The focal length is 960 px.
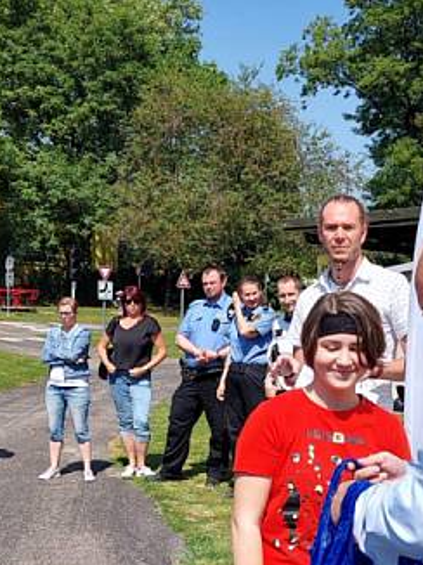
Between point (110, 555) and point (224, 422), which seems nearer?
point (110, 555)

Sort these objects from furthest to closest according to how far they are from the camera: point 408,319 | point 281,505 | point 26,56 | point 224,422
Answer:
point 26,56 > point 224,422 > point 408,319 > point 281,505

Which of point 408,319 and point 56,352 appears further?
point 56,352

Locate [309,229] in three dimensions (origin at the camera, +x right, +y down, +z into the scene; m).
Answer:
(1.16, -0.61, 11.41)

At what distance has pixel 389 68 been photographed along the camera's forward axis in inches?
1542

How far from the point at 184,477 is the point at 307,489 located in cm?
808

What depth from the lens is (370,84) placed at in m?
39.8

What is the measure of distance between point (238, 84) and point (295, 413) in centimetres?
4372

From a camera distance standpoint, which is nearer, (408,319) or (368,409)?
(368,409)

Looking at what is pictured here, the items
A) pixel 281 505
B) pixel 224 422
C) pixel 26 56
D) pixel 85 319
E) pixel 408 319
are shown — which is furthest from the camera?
pixel 26 56

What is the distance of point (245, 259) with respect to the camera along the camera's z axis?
4271 centimetres

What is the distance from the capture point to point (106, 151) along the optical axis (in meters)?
49.3

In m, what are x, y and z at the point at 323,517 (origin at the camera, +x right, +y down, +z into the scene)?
(0.30, 0.63, 2.50)

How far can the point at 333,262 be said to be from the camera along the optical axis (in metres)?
4.26

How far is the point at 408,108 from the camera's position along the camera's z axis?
40.4 m

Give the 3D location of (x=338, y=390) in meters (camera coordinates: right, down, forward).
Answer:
(0.38, 0.32, 2.83)

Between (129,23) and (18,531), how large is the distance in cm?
4319

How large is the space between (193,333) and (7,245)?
41346 millimetres

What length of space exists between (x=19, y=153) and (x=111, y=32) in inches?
292

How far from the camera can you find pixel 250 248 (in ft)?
139

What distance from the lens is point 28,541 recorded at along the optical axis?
25.5 feet

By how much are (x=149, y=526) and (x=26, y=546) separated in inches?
47.9

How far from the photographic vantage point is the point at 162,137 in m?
43.8
